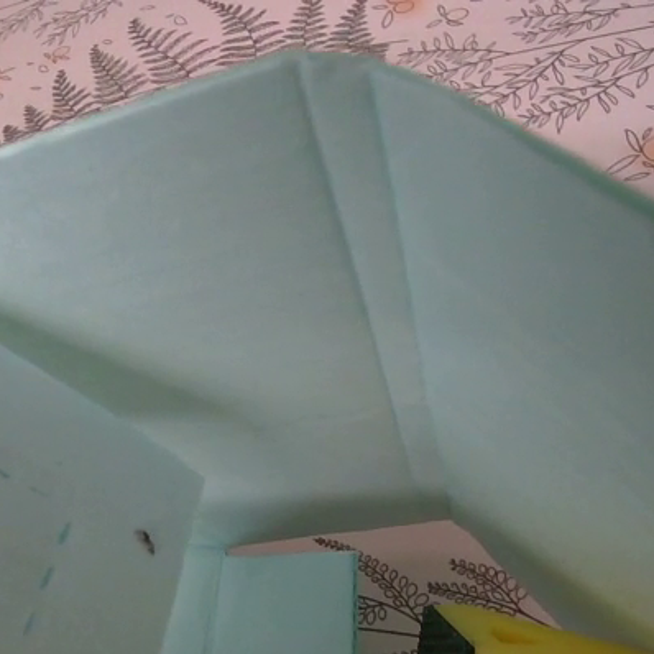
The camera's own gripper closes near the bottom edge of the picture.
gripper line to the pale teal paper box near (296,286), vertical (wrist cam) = Up by 5.4 cm.
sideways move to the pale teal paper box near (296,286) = Right by 0.5 cm.
